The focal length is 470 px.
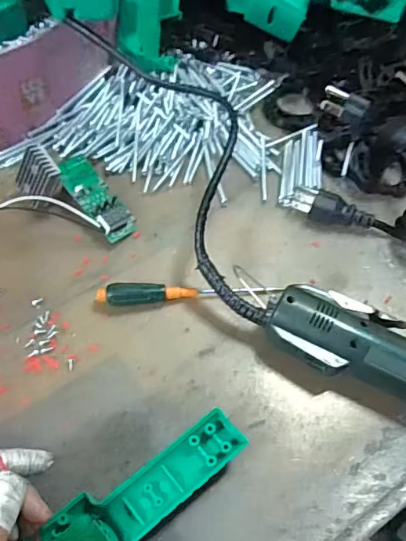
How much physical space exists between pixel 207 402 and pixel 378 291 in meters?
0.167

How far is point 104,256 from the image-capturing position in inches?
15.52

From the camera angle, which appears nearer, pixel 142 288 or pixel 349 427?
pixel 349 427

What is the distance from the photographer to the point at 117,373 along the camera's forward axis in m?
0.341

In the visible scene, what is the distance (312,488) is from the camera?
0.299 meters

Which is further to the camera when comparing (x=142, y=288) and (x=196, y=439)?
(x=142, y=288)

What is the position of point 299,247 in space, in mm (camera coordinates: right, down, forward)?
(80, -13, 407)

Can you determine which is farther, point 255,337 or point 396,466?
point 255,337

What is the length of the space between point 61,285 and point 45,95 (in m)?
0.171

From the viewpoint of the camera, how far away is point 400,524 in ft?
2.624

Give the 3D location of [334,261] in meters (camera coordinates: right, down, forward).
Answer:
(0.107, -0.001, 0.400)

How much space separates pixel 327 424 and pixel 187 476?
4.34 inches

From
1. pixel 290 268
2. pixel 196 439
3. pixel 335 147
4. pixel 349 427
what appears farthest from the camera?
pixel 335 147

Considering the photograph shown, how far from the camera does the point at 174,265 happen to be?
394 millimetres

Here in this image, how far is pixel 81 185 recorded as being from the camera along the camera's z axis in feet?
1.331

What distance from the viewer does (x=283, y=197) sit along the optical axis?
16.89 inches

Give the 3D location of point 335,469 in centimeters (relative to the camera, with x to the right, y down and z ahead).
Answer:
(9.3, 14.1, 30.8)

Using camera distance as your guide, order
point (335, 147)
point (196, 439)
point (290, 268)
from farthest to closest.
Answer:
1. point (335, 147)
2. point (290, 268)
3. point (196, 439)

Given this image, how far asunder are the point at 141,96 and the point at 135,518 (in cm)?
35.8

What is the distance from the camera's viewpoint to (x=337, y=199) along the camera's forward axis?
408 mm

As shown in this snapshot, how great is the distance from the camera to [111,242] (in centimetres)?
39.6

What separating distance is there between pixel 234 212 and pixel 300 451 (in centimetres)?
20.9

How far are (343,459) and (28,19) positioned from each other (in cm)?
41.7
